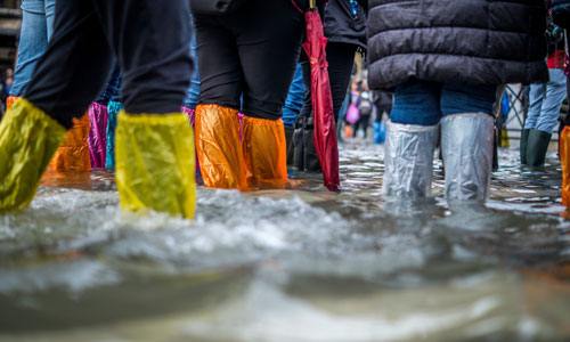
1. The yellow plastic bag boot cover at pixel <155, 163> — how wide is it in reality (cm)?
19.9 cm
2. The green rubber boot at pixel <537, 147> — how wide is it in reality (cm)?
11.6 cm
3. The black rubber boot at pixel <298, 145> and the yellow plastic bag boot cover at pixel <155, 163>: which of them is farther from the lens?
the black rubber boot
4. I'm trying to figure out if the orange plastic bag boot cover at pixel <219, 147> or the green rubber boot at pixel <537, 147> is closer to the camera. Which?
the orange plastic bag boot cover
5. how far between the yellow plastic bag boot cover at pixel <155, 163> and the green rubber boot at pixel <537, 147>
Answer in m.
2.922 m
